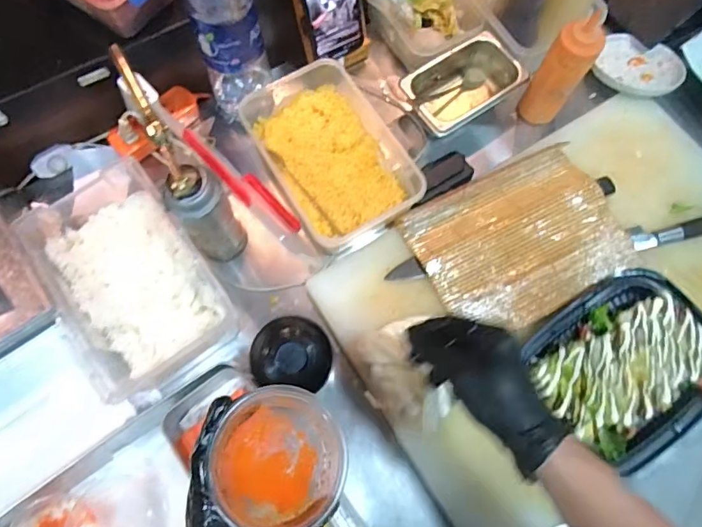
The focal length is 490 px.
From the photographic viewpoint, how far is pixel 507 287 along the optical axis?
639mm

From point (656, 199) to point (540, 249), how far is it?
19.1 cm

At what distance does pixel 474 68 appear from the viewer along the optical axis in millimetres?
715

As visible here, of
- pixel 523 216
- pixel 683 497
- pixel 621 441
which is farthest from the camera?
pixel 683 497

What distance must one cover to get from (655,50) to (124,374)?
0.885 meters

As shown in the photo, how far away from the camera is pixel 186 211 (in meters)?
0.520

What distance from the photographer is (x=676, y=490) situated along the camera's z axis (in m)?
1.380

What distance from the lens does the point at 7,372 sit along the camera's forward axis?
57.2cm

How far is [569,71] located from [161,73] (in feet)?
1.795

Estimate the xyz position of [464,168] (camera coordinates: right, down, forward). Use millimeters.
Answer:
(161, -136, 696)

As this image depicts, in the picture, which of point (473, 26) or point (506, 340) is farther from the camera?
point (473, 26)

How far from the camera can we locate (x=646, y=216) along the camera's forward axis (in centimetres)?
67.7

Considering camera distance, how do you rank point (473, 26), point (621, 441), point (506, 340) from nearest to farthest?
1. point (506, 340)
2. point (621, 441)
3. point (473, 26)

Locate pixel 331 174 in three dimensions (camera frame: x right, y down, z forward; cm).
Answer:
(-2.8, -12.5, 67.6)

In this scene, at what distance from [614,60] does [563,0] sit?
0.447 ft

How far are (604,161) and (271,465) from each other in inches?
24.09

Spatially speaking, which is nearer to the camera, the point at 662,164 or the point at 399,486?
the point at 399,486

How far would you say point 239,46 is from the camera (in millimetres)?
575

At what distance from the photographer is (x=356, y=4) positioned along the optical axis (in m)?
0.658

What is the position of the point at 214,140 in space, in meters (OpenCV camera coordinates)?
(-0.202, -0.182, 0.708)

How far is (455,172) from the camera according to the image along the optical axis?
2.276 feet

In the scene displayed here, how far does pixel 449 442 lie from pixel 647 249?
36.9cm

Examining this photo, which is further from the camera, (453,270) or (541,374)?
(453,270)
